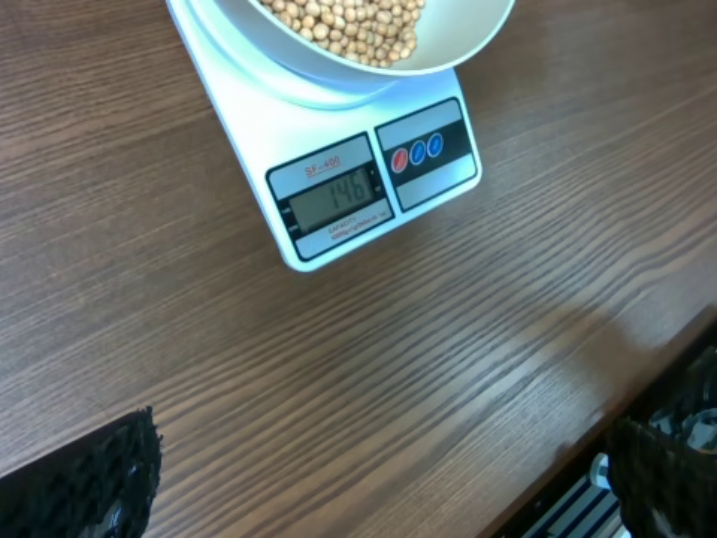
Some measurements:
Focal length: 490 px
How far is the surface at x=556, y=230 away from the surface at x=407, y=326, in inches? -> 6.1 in
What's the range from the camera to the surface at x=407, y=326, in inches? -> 12.8 in
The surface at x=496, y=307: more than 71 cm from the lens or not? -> nope
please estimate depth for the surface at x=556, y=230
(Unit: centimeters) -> 38.0 cm
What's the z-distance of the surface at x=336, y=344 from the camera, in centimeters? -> 30.3 cm
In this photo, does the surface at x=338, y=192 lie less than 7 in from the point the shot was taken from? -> nope
